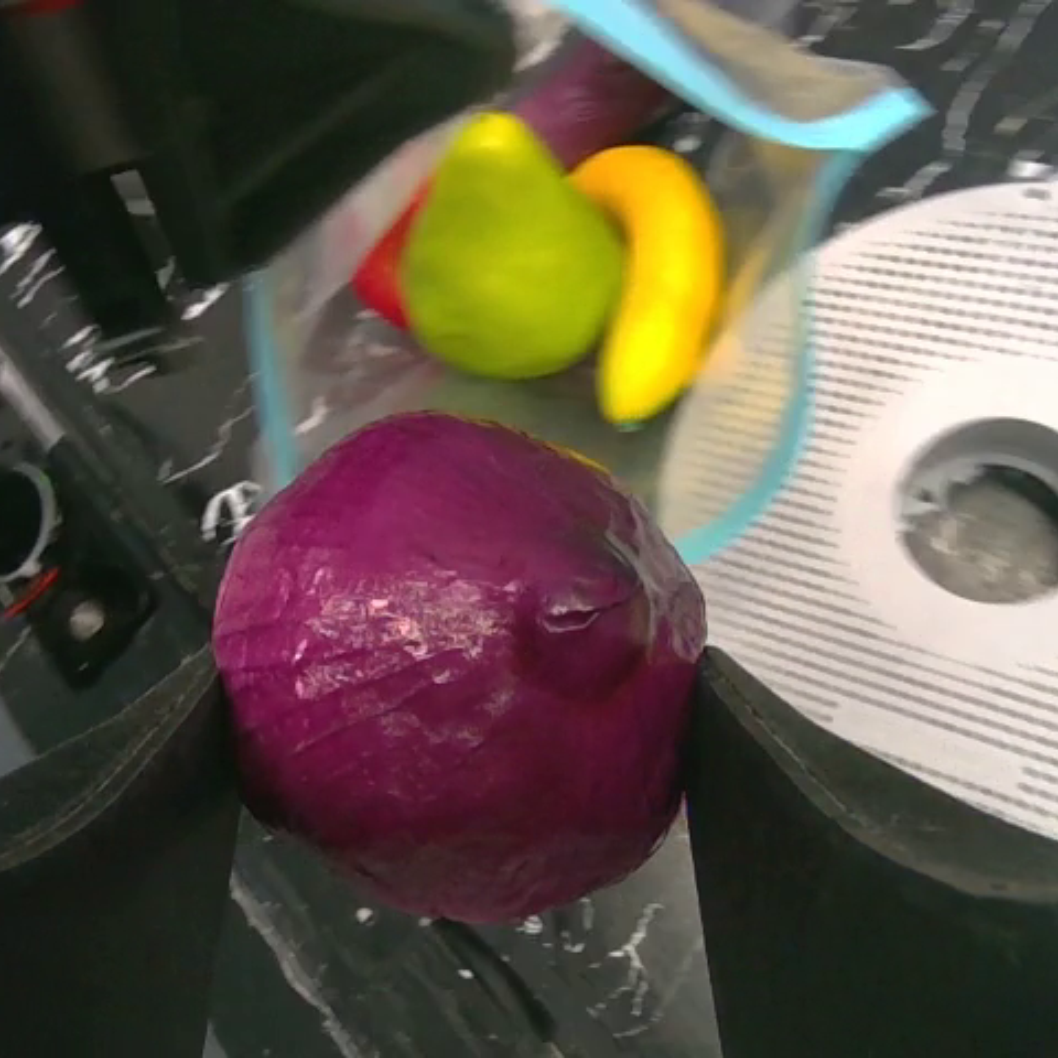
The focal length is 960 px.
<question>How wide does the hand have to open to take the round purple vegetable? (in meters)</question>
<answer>0.061 metres</answer>
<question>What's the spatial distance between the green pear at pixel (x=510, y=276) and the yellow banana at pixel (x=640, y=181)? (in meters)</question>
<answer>0.066 metres</answer>
